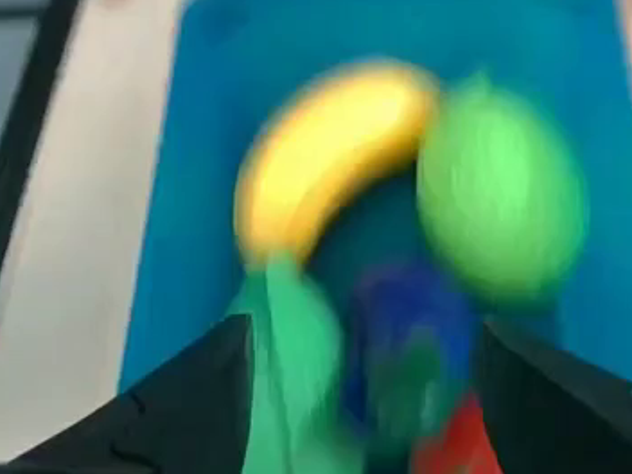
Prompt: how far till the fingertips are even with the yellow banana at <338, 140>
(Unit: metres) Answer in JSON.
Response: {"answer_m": 0.086}

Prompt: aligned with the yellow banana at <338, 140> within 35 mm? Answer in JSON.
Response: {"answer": true}

